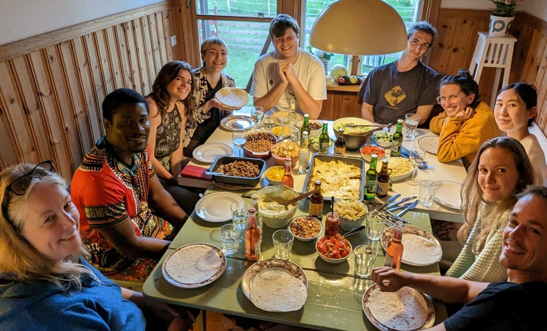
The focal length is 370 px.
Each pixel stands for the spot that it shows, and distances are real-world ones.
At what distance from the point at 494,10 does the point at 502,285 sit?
118 inches

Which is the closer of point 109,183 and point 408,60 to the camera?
point 109,183

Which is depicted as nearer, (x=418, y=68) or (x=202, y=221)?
(x=202, y=221)

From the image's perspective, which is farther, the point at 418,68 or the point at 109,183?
the point at 418,68

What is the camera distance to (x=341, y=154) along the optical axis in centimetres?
232

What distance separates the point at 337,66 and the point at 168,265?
308 cm

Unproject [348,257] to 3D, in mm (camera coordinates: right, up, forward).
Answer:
(329, -404, 1611)

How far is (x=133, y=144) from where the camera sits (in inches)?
73.5

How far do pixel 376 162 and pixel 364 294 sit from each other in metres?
0.94

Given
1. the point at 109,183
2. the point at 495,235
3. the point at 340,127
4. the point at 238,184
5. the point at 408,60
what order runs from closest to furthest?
the point at 495,235
the point at 109,183
the point at 238,184
the point at 340,127
the point at 408,60

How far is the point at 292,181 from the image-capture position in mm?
2034

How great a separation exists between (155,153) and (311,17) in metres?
2.33

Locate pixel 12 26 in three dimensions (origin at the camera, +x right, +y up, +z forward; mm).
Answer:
(-1475, 786, 2157)

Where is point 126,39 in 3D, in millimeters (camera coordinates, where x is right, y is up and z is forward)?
(-1256, 1083, 3232)

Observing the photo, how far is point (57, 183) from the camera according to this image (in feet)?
4.03

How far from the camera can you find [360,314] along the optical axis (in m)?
1.37

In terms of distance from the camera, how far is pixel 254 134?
8.34 ft

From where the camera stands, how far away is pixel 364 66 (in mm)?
4114

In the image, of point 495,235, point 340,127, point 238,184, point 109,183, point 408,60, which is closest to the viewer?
point 495,235

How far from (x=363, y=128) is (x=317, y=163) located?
23.0 inches

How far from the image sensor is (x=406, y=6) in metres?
3.75

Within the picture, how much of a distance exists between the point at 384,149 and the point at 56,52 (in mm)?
2255

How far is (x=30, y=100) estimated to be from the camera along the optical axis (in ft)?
7.52
